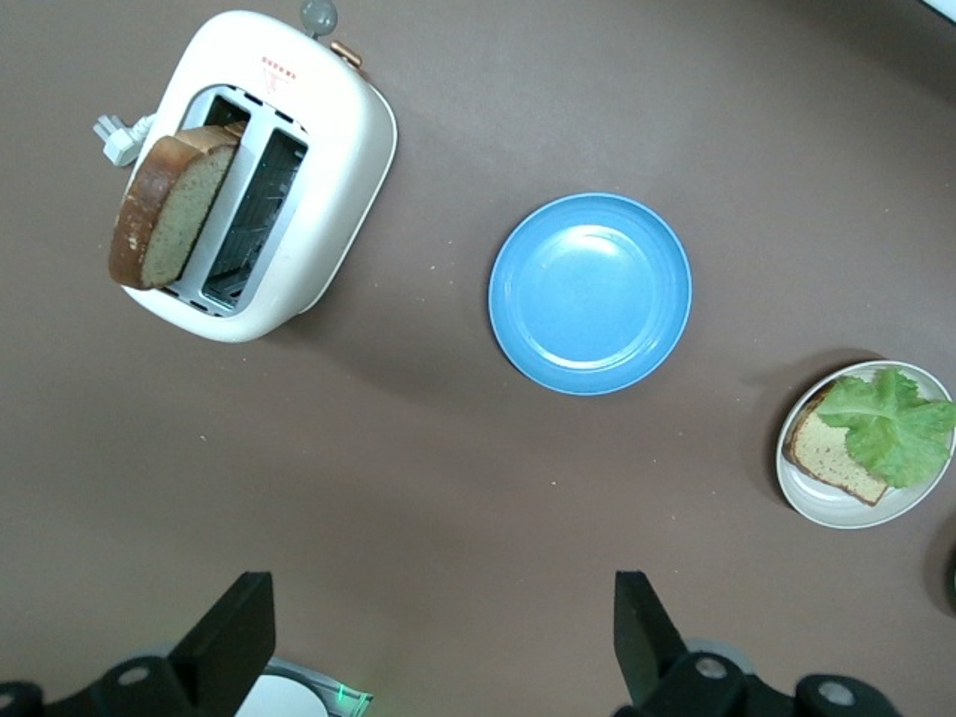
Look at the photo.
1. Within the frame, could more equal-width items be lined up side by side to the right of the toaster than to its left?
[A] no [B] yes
B
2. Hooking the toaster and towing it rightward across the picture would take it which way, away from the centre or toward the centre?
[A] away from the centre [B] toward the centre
B
